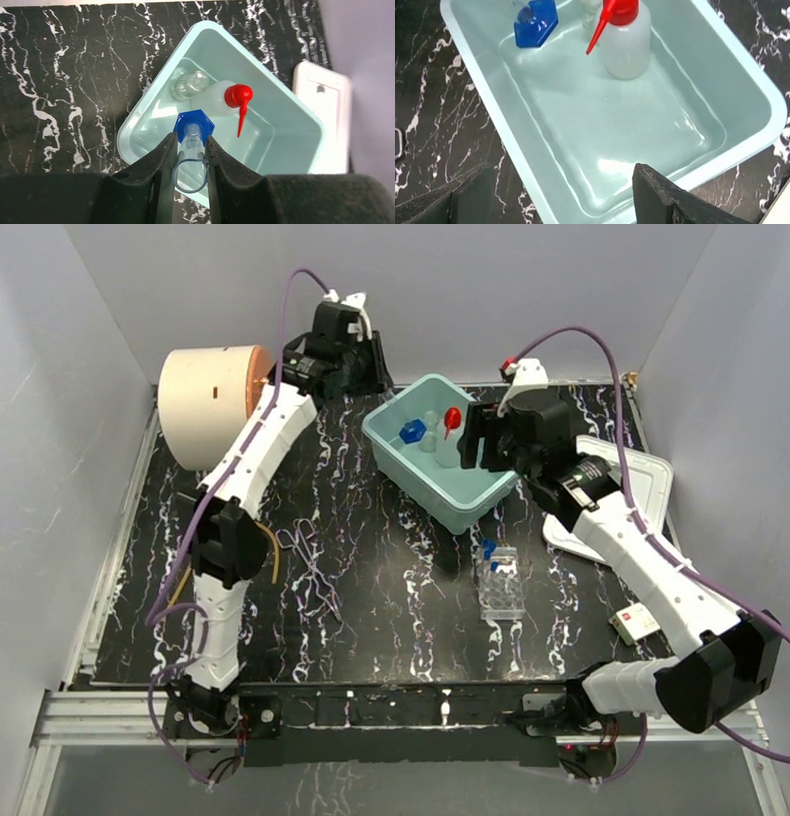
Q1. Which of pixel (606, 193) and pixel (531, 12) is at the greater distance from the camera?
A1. pixel (606, 193)

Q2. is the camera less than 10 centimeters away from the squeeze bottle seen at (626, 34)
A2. No

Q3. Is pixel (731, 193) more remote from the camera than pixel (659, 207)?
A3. Yes

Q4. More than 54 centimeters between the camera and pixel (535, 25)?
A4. No

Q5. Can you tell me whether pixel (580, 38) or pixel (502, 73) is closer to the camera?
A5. pixel (502, 73)

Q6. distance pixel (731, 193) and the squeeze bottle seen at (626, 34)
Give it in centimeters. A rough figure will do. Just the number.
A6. 22

